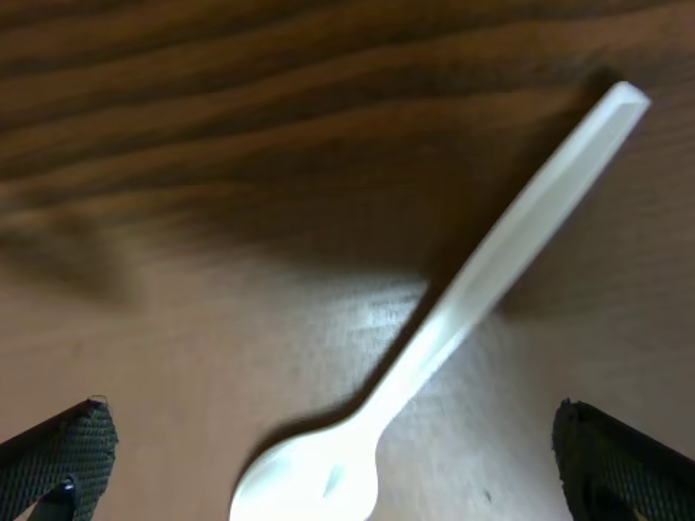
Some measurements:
Estimate depth: the surface at (171, 497). Answer in a sentence.
Answer: It's about 14.4 cm away.
At what distance from the camera does the surface at (270, 381) appear? Tell me briefly.
Answer: Depth: 12.9 cm.
Is the surface at (445, 320) less than 6 cm out from the lens? Write 1 for yes and 0 for no.
Answer: 0
What distance separates the surface at (71, 44) from the camera? Answer in a sentence.
Answer: I'd estimate 9.8 cm.
Estimate depth: the surface at (110, 47). Tell me briefly.
Answer: Looks like 9.8 cm.
